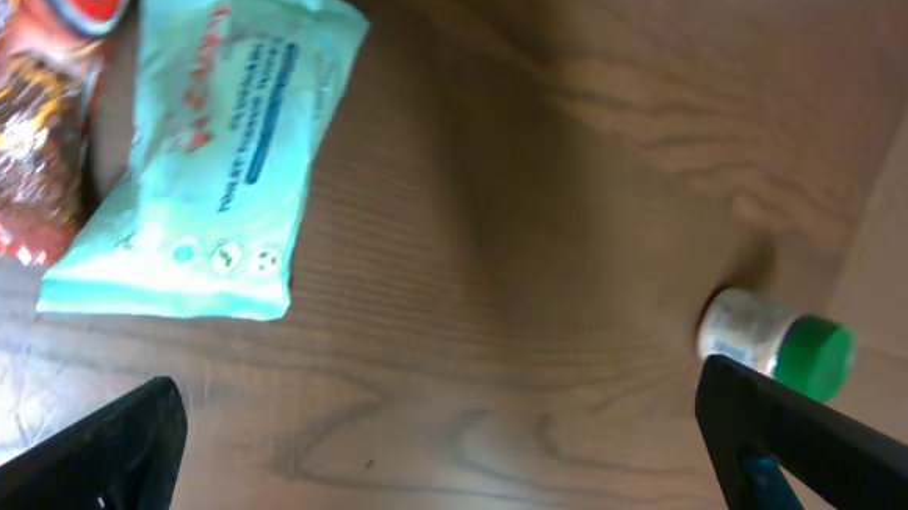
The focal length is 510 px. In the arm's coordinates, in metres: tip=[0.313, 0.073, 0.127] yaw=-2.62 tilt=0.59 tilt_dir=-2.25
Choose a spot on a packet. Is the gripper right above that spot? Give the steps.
Packet: pixel (179, 254)
Going straight down, the gripper lands at: (267, 262)
Error right in the image ≈ -0.029 m
Error up in the image ≈ 0.009 m
Image right, in the arm's axes = (cos(yaw), sin(yaw)) = (cos(-2.62), sin(-2.62)) = (-0.867, -0.498)
Image up, in the arm's axes = (-sin(yaw), cos(yaw)) = (0.498, -0.867)
Move = error right · image right + error up · image up = -0.029 · (-0.867, -0.498) + 0.009 · (0.498, -0.867) = (0.030, 0.007) m
New position = tip + move = (0.313, 0.073) + (0.030, 0.007) = (0.343, 0.080) m
Distance to move = √(0.030² + 0.007²) = 0.031 m
Lined up (within 0.02 m)? 0.031 ≥ 0.02, so no
